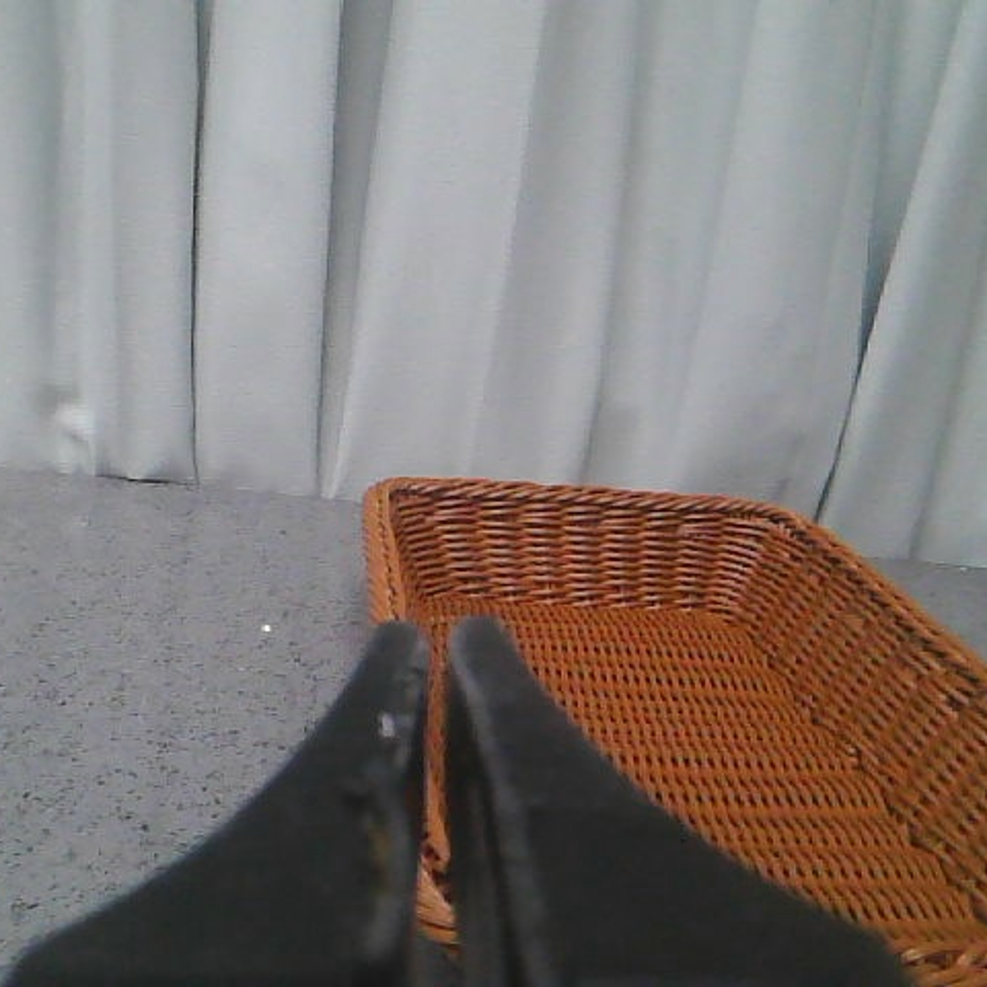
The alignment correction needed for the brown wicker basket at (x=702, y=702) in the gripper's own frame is 4.8 inches right and 7.5 inches down.
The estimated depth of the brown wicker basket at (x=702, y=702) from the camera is 17.8 inches.
